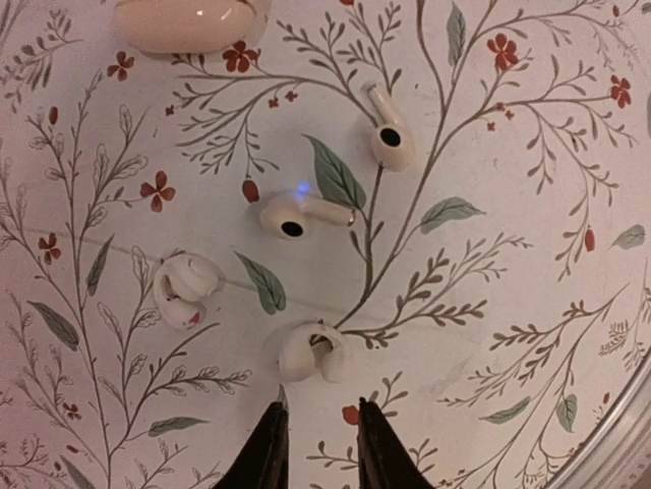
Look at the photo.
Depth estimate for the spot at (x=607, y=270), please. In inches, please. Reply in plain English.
From the lens, the spot at (x=607, y=270) is about 5.1 inches away.
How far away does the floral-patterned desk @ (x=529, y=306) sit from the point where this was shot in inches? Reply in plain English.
As far as I can tell, the floral-patterned desk @ (x=529, y=306) is 5.1 inches from the camera.
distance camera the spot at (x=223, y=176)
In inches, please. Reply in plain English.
Measured from the camera, the spot at (x=223, y=176) is 4.7 inches away.
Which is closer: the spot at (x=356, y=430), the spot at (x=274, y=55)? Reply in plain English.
In the comparison between the spot at (x=356, y=430) and the spot at (x=274, y=55), the closer to the camera is the spot at (x=274, y=55).
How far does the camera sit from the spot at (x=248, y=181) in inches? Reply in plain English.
The spot at (x=248, y=181) is at a depth of 4.7 inches.
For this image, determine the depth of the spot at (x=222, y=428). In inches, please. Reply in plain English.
From where the picture was taken, the spot at (x=222, y=428) is about 5.3 inches away.
